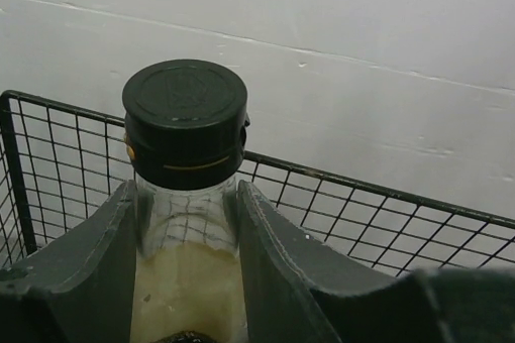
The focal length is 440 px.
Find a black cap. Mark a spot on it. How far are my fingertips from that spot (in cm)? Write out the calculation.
Where the fingertips would meet: at (190, 190), depth ≈ 14.9 cm
Black cap: at (185, 93), depth ≈ 11.2 cm
Forward = object depth - fingertip depth = 11.2 - 14.9 = -3.7 cm
Right of the fingertips ≈ -0.1 cm
Down from the fingertips ≈ -2.9 cm
Total distance = sqrt(forward^2 + right^2 + down^2) = sqrt((-3.7)^2 + (-0.1)^2 + (-2.9)^2) = 4.7 cm
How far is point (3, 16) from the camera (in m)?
0.268
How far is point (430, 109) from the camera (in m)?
0.263
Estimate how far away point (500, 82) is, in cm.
24.4
